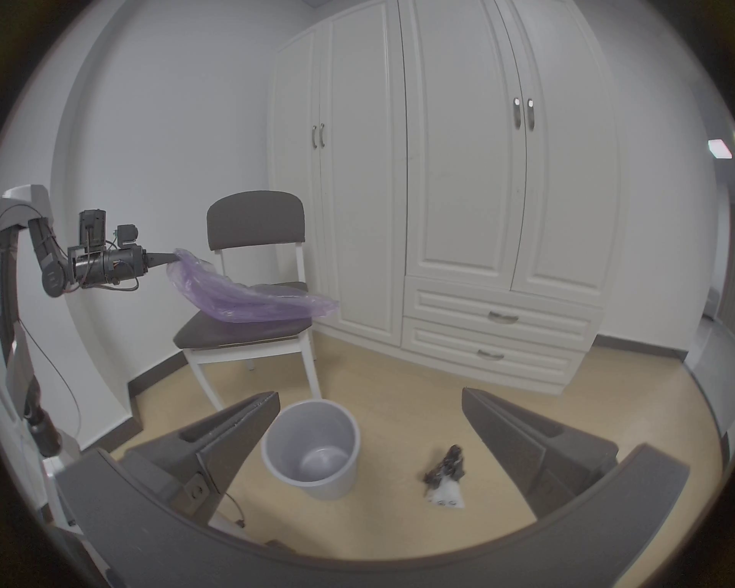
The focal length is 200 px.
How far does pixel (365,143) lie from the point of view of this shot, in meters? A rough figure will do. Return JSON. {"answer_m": 0.66}
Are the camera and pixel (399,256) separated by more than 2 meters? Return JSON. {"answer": false}
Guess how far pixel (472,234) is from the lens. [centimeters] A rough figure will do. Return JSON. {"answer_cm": 61}
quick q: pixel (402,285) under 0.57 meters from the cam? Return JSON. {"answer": false}
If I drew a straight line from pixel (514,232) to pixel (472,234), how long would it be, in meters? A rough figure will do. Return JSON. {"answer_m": 0.14}
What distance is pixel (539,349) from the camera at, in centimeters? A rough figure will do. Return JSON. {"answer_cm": 61}
